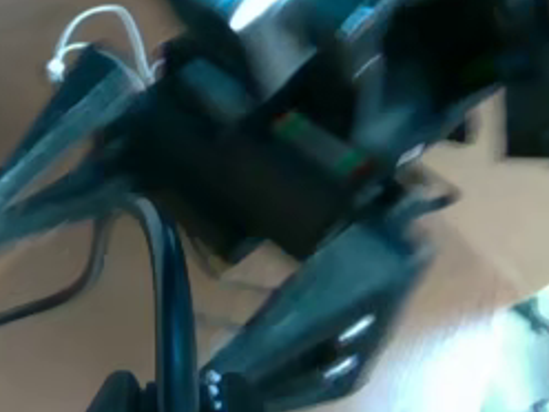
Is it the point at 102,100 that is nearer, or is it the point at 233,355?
the point at 233,355

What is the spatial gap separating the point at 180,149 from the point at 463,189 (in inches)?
31.77

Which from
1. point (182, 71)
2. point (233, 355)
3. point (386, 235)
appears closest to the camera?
point (233, 355)

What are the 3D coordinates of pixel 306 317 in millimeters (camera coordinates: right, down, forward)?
(7, 28, 189)

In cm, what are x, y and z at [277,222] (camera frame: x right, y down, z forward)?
(0.0, 0.5, 21.5)

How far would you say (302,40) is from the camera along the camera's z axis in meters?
0.170

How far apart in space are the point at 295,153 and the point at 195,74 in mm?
45

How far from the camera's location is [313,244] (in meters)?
0.208

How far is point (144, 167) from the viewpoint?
0.794 feet

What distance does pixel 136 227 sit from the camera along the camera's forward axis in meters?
0.682

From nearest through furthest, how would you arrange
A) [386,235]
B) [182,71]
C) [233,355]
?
[233,355]
[386,235]
[182,71]

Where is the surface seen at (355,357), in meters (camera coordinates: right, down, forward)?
(0.022, 0.042, 0.211)

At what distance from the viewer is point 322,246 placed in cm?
20.5

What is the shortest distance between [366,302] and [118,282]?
474mm

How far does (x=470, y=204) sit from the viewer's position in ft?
3.270

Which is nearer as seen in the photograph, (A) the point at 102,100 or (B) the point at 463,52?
(A) the point at 102,100

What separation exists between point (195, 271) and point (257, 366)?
0.520 meters

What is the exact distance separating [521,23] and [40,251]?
18.30 inches

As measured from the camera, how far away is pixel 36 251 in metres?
0.602

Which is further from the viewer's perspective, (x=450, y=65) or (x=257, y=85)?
(x=450, y=65)

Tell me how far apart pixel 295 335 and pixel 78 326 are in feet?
1.448

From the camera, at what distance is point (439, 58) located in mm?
262

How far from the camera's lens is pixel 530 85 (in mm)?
246
